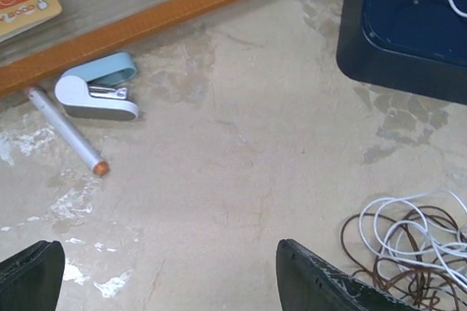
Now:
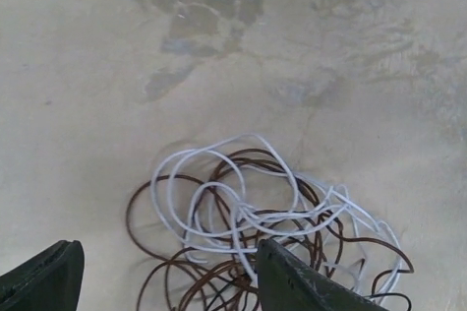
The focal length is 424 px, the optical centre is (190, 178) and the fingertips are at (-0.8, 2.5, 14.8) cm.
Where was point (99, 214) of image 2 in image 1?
[323, 228]
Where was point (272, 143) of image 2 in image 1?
[447, 207]
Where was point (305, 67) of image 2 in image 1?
out of view
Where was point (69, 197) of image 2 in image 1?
[306, 212]
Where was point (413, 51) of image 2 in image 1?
out of view
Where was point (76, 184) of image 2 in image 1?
[311, 205]
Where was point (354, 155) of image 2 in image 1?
out of view
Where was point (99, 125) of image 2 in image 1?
[332, 172]
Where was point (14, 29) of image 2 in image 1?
[291, 106]
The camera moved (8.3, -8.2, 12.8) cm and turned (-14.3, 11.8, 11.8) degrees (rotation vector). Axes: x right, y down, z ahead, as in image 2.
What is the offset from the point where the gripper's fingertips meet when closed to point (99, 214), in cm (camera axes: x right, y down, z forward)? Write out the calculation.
In image 1: (323, 228)
Lens distortion: small
Without the rotation = (323, 228) rotated by (14.3, -11.8, -11.8) degrees = (229, 104)
Disparity in x = 229 − 99 = 130 px
Pixels from centre = 229 − 190 = 39 px
Depth = (focal length × move right − pixels from centre × move ahead) / disparity = (424 × 8.3 − 39 × 12.8) / 130 = (3519.2 − 499.2) / 130 = 3020 / 130 = 23.2 cm
Right of the camera = (x − centre x) × depth / focal length = (99 − 190) × 23.2 / 424 = -5.0 cm
Down from the camera = (y − centre y) × depth / focal length = (214 − 178) × 23.2 / 424 = 2.0 cm
Offset = (right, down, depth) − fingertips = (-5.0, 2.0, 23.2) − (-0.8, 2.5, 14.8) = (-4.2, -0.5, 8.4) cm
Would the fingertips close on that exact spot? no
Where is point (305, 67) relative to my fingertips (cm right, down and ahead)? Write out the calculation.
In image 1: out of view, so can't triangulate
Estimated depth ≈ 26.0 cm
Right of the camera = (x − centre x) × depth / focal length = (305 − 190) × 26.0 / 424 = 7.1 cm
Down from the camera = (y − centre y) × depth / focal length = (67 − 178) × 26.0 / 424 = -6.8 cm
Offset = (right, down, depth) − fingertips = (7.1, -6.8, 26.0) − (-0.8, 2.5, 14.8) = (7.9, -9.3, 11.2) cm
Would the fingertips close on that exact spot? no
